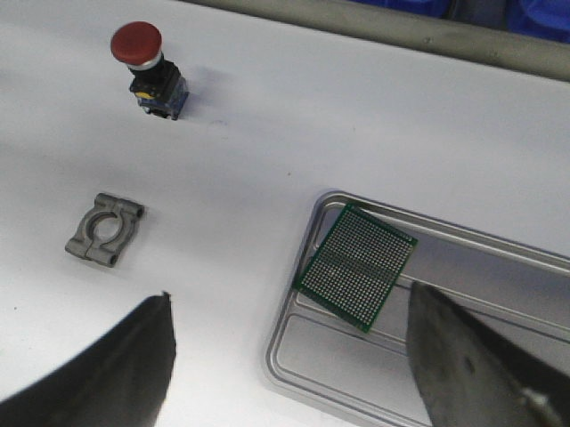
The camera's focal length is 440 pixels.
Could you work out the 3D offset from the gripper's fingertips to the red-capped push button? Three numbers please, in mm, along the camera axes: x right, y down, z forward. (-111, -149, 208)
